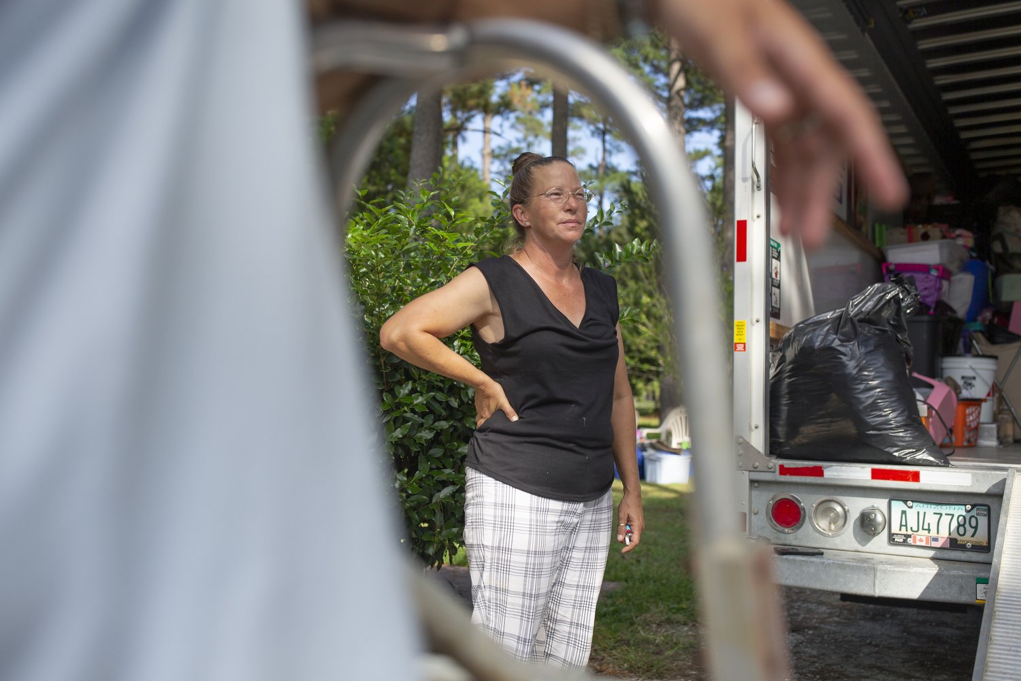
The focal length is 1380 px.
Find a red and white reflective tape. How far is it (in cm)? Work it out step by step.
Pixel: (879, 474)
Edge pixels: (779, 470), (969, 478)
Span in the image = √((969 - 779)² + (478 - 470)²) = 190 px
Physical span ≈ 60.5 cm
Distance from the camera = focal length × physical span / span in the image = 1380 × 60.5 / 190 = 439.4 cm
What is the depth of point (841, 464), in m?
4.496
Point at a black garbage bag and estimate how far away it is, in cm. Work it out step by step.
Pixel: (851, 385)
Edge pixels: (833, 460), (872, 285)
Span in the image = √((872 - 833)² + (460 - 285)²) = 179 px
Physical span ≈ 59.8 cm
Distance from the camera = focal length × physical span / span in the image = 1380 × 59.8 / 179 = 461.0 cm
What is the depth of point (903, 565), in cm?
426.7
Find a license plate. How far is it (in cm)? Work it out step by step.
Pixel: (939, 525)
Edge pixels: (890, 521), (988, 529)
Span in the image = √((988 - 890)² + (529 - 521)²) = 98 px
Physical span ≈ 30.7 cm
Distance from the camera = focal length × physical span / span in the image = 1380 × 30.7 / 98 = 432.3 cm
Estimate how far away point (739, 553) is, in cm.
213.5
